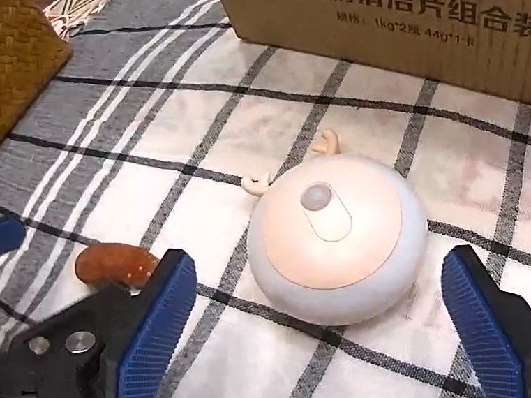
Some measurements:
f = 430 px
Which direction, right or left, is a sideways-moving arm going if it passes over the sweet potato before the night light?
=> right
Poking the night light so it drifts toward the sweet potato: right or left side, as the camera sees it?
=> right
